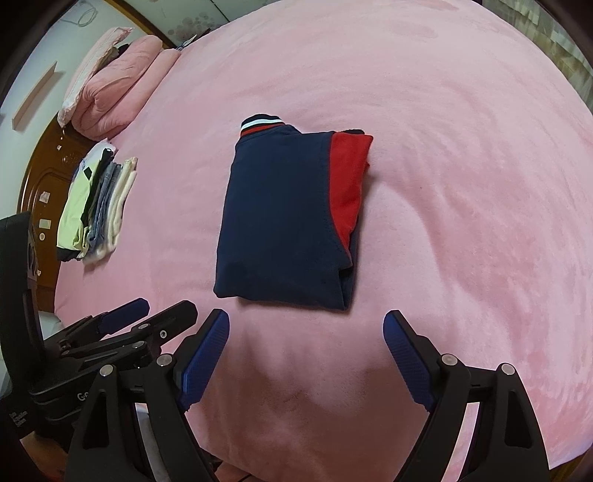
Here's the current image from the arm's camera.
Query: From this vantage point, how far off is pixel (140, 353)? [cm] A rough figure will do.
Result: The camera is 11 cm from pixel (140, 353).
